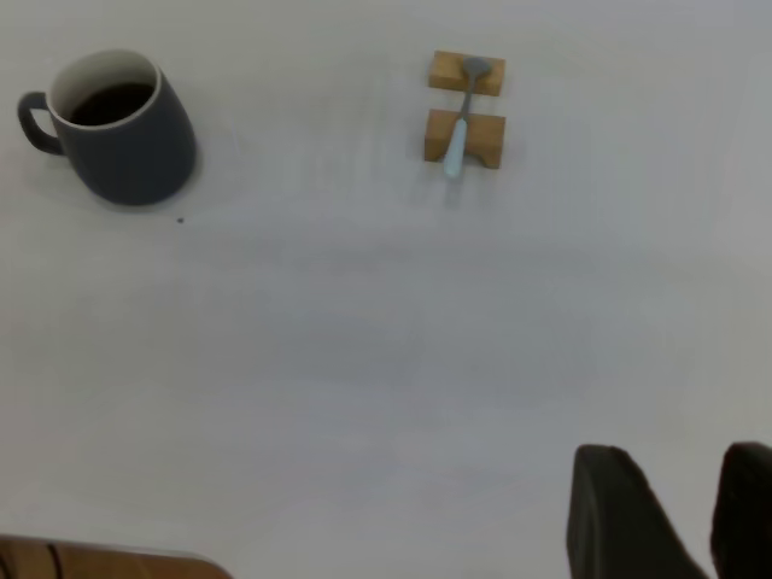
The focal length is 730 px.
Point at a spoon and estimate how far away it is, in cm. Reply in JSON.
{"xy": [457, 145], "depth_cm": 56.0}
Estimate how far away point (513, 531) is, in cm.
44.9
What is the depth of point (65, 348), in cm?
51.3
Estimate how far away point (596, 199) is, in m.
0.566
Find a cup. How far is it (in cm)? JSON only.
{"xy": [128, 140], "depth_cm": 51.3}
